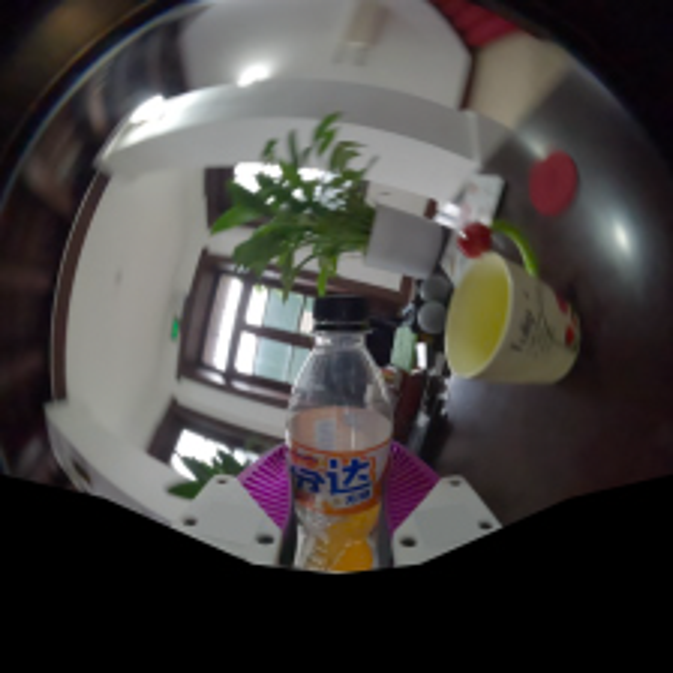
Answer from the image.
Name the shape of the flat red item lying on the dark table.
Round, like a disc
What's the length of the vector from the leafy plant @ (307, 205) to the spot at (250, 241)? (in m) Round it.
0.2 metres
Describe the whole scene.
A fisheye view shows a gripper with purple ribbed fingers around a clear bottle with a black cap and an orange label. Beside it, a pale mug with a green handle and a leafy plant in a white pot are on a dark, shiny table. Windows with dark frames and white walls can be seen in the background.
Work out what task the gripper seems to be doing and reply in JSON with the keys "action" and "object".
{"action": "gripping", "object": "plastic bottle"}
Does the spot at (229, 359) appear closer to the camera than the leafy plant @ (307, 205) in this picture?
No
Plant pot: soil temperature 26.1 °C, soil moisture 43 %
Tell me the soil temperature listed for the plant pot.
The soil temperature listed for the plant pot is 26.1 °C.
